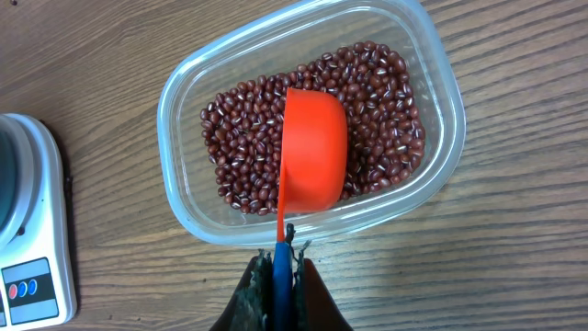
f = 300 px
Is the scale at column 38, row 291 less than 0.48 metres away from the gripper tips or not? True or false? true
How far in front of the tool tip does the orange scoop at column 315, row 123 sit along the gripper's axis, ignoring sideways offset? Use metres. 0.062 metres
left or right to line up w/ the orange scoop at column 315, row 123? right
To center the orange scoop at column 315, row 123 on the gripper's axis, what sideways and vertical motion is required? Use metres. 0.011 metres right and 0.031 metres up
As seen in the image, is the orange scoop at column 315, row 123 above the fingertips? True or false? true
